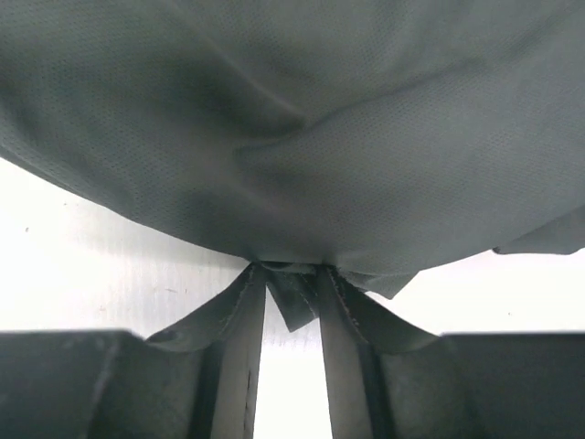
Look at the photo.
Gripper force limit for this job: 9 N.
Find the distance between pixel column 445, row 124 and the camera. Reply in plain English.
The camera is 4.9 inches from pixel column 445, row 124.
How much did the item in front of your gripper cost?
I can't tell its price from a photo.
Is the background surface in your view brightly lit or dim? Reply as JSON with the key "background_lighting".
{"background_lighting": "bright"}
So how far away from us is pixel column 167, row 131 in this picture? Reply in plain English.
Close to 4.7 inches.
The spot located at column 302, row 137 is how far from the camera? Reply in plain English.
That's 4.9 inches.
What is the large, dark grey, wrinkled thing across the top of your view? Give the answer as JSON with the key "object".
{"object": "a piece of fabric"}
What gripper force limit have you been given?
9 N
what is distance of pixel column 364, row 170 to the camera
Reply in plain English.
5.0 inches, roughly.
